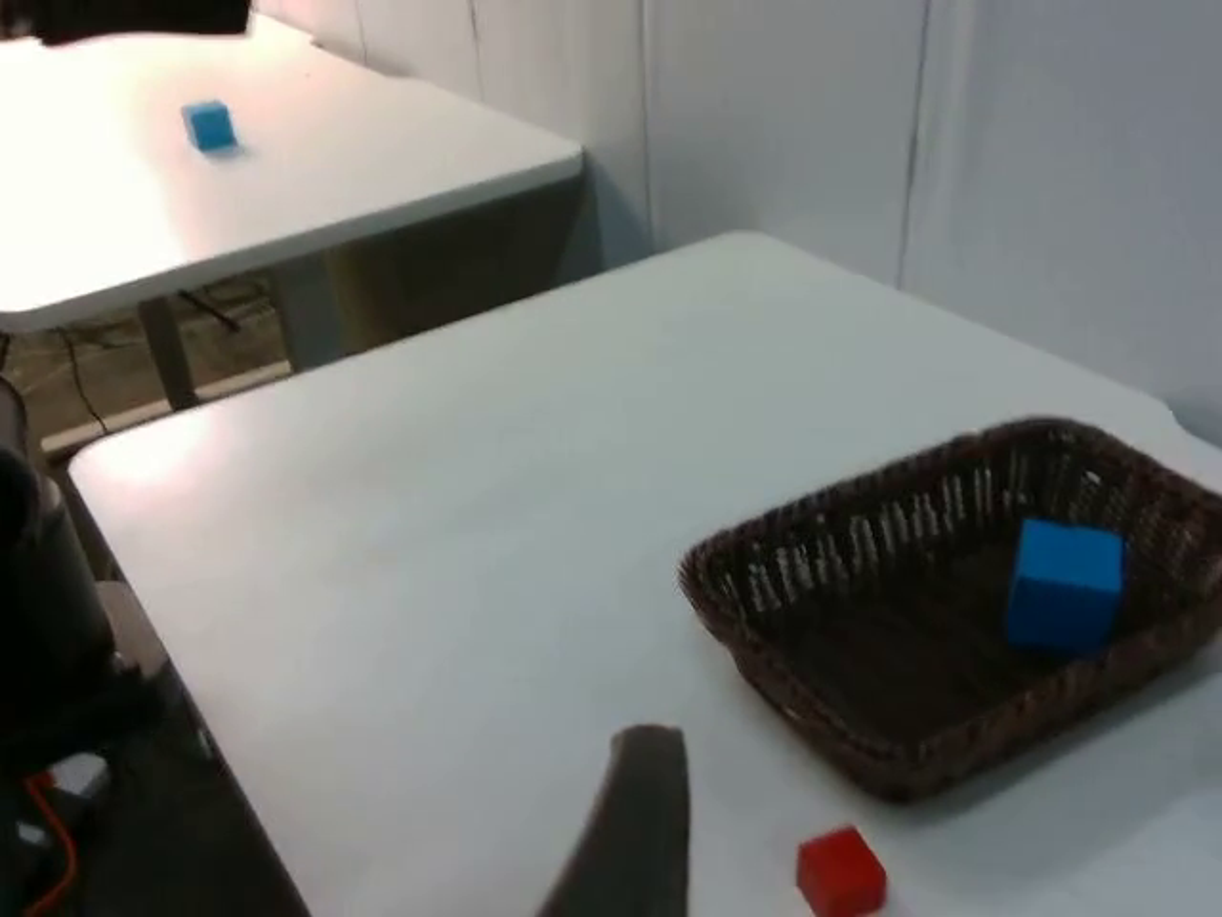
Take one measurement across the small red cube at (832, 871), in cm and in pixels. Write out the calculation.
True span ≈ 3.8 cm
Edges: (797, 871), (884, 871)
Span in pixels = 884 - 797 = 87 px
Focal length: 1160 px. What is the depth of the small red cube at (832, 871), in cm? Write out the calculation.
Distance from the camera = focal length · true span / span in pixels = 1160 · 3.8 / 87 = 50.7 cm
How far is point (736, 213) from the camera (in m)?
1.211
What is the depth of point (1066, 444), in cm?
71.9
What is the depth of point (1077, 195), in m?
0.868
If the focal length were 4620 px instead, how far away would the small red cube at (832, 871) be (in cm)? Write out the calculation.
Distance from the camera = focal length · true span / span in pixels = 4620 · 3.8 / 87 = 201.8 cm
